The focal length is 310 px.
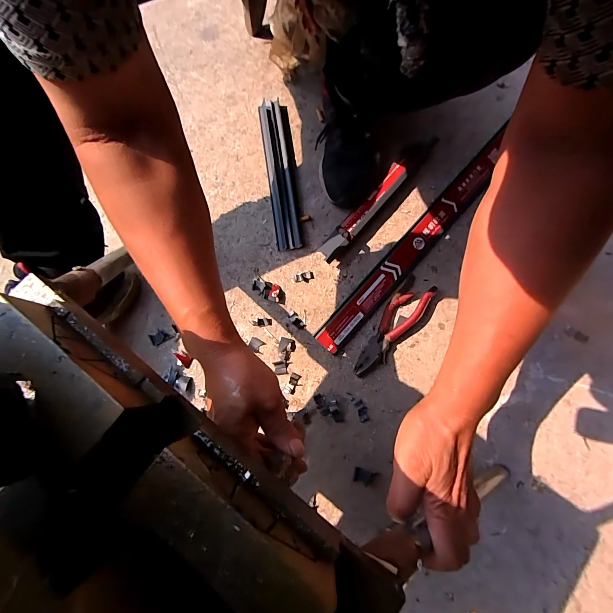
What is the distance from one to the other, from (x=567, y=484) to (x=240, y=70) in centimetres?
97.6

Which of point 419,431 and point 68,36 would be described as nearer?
point 68,36

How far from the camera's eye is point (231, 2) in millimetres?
703

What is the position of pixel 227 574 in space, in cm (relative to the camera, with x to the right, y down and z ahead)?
(-3.7, 12.5, 14.4)

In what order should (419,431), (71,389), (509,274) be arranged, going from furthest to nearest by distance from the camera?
(419,431), (509,274), (71,389)

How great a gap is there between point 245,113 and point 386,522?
0.802 metres

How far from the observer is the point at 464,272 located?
0.968ft

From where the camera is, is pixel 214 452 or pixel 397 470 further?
pixel 397 470

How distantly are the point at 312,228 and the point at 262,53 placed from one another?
0.425 m

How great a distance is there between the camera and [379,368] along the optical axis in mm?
530

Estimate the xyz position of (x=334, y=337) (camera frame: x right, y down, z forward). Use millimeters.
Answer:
(48, 53, 527)

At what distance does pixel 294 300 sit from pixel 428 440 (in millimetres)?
346

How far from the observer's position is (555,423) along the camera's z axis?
1.626ft

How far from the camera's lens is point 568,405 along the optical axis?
49.9cm

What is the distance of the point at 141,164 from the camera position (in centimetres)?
26.6

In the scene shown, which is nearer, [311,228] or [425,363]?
[425,363]

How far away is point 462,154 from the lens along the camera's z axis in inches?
23.99

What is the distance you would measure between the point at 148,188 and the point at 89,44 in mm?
97

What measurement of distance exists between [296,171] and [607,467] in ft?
2.373

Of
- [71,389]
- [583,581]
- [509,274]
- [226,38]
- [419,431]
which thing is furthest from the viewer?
[226,38]

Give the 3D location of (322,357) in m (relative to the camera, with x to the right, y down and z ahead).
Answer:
(0.027, 0.090, 0.543)

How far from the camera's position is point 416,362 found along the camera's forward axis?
1.739 feet

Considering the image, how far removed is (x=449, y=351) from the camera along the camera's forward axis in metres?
0.296
